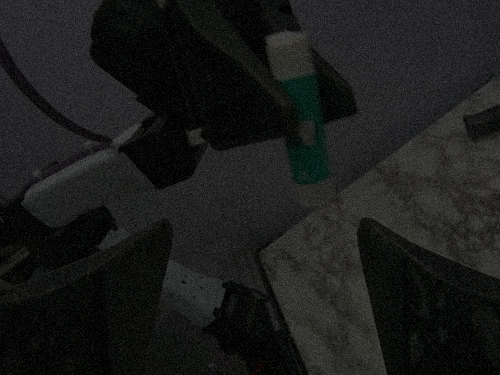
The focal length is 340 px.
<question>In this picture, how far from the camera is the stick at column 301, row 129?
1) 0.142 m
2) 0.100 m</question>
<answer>1)</answer>
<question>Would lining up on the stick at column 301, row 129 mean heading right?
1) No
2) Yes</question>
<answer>2)</answer>
